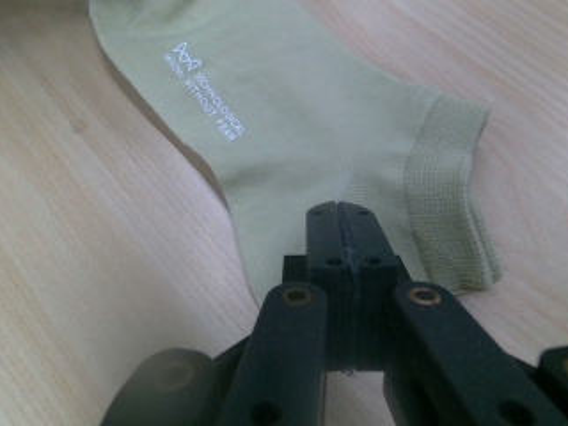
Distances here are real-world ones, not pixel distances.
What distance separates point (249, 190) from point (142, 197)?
0.132 ft

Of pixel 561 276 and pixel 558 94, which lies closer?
pixel 561 276

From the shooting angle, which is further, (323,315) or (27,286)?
(27,286)

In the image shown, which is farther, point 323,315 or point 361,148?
point 361,148

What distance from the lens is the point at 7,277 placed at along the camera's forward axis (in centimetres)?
12.6

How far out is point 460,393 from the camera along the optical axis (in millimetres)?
46

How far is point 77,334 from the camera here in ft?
0.388

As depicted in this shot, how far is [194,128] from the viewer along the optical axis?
14.6 centimetres

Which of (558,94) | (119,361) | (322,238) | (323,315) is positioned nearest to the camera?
(323,315)

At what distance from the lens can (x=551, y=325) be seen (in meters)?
0.116

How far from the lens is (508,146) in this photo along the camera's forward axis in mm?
143

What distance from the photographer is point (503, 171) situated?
0.138m

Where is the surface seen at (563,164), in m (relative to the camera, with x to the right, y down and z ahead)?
(0.105, -0.018, 0.139)

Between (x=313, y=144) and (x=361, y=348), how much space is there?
0.244 ft

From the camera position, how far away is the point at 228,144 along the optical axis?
13.3 centimetres

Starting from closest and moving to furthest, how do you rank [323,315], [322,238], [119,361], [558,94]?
[323,315] → [322,238] → [119,361] → [558,94]

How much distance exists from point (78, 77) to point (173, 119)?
0.046 m

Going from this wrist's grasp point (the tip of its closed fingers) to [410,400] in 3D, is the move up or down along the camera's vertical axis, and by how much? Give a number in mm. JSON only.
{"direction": "down", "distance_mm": 24}

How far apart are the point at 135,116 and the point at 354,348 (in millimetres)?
122

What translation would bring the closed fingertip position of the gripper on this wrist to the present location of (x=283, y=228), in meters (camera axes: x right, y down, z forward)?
(-0.015, -0.002, 0.001)

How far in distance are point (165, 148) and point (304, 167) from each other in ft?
0.179

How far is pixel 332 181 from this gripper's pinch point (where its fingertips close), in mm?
18

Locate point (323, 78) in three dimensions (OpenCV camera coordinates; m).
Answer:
(0.015, -0.051, 0.145)

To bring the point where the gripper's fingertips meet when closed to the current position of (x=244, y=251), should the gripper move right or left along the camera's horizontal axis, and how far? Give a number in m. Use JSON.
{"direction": "left", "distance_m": 0.026}

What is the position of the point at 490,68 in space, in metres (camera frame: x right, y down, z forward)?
(0.088, -0.061, 0.158)

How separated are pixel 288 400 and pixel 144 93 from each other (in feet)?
0.458

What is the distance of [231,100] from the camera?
5.65 inches
